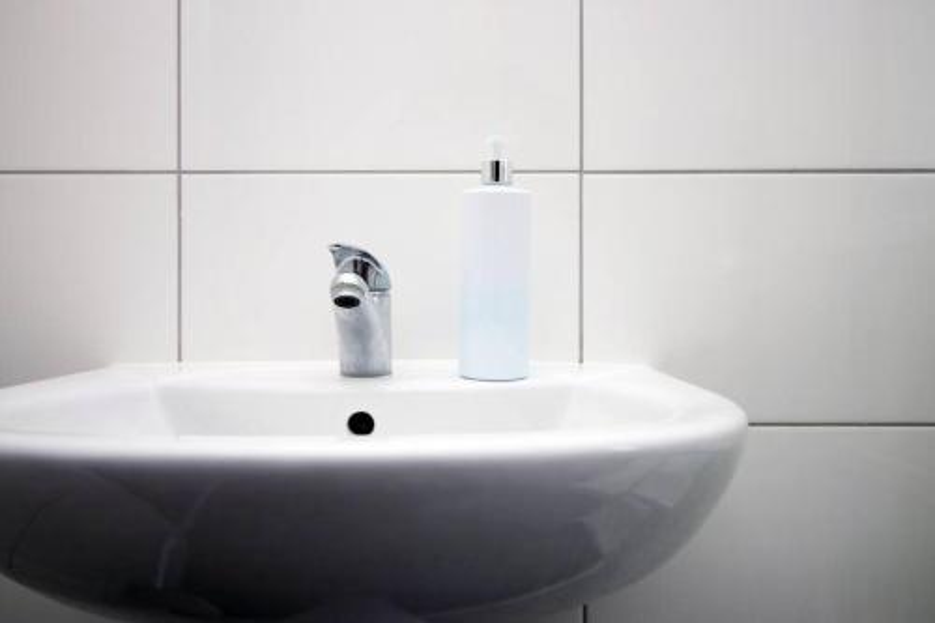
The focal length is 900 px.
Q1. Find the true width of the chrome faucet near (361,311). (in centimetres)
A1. About 4.8 cm

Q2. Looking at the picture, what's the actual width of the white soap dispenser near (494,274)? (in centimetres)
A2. About 5.9 cm

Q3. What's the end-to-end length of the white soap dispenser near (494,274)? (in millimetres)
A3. About 216 mm

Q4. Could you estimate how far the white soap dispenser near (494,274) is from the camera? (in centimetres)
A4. About 80.2 cm

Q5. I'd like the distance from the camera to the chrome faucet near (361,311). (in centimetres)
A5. About 80.8 cm

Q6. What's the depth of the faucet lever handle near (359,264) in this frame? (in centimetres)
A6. About 80.2 cm

